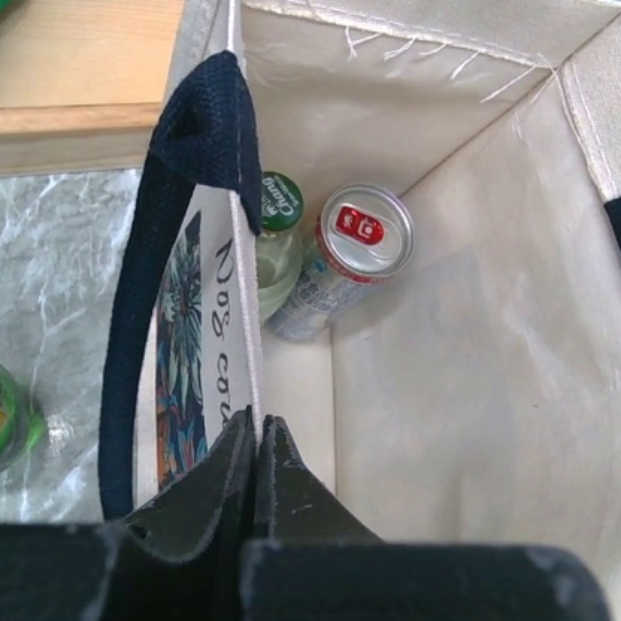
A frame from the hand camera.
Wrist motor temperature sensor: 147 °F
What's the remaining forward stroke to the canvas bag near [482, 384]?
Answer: 9.0 centimeters
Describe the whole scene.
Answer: An open, pale fabric bag with dark blue handles fills most of the view, with a green-capped bottle and a can in one corner. To the left are a grey marble-patterned surface, a strip of light wood and part of a green glass object. Dark gripper fingers reach in from the bottom, at the bag's edge.
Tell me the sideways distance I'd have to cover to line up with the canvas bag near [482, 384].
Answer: right 10.0 centimeters
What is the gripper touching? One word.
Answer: Bag
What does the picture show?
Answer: A view from above into a light-coloured fabric bag holding a glass bottle with a green cap and a drink can with a silver top.
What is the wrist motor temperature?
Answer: 147 °F
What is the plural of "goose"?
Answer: Geese
